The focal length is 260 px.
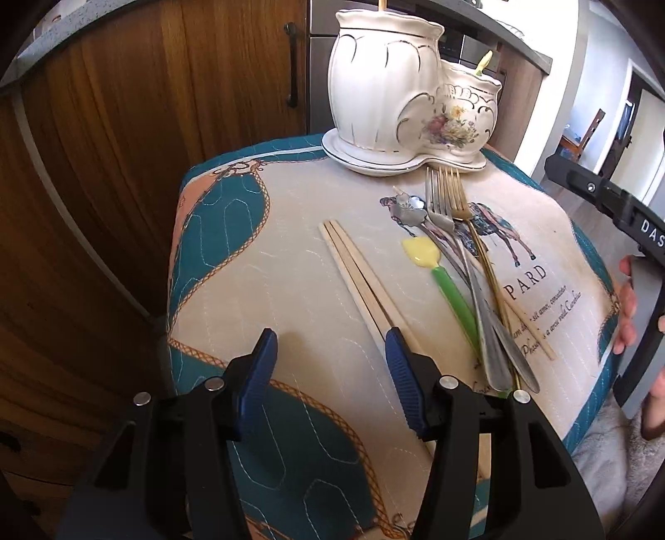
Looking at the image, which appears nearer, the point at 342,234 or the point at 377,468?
the point at 377,468

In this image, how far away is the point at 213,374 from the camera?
113 mm

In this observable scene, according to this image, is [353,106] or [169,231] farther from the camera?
[169,231]

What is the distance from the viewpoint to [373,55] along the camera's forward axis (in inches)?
4.96

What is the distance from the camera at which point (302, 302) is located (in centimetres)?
14.4

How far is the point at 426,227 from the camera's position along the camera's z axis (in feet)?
0.616

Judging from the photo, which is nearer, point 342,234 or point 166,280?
point 342,234

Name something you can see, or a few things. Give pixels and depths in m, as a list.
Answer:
- cloth (291, 265): 0.160 m

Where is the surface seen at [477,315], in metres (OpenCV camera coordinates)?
(0.092, 0.026, 0.138)

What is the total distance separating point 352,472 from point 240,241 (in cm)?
15.4

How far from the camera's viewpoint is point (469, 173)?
0.245 meters

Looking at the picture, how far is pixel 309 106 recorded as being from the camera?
1.240 ft

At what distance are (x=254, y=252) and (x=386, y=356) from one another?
0.105 metres

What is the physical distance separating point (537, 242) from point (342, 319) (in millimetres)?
206

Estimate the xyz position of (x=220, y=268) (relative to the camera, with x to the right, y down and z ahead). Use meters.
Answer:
(-0.069, -0.002, 0.154)

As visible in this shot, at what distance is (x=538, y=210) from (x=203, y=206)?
1.145 ft

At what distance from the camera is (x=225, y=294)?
14.3 centimetres

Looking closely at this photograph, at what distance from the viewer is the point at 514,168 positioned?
273 millimetres
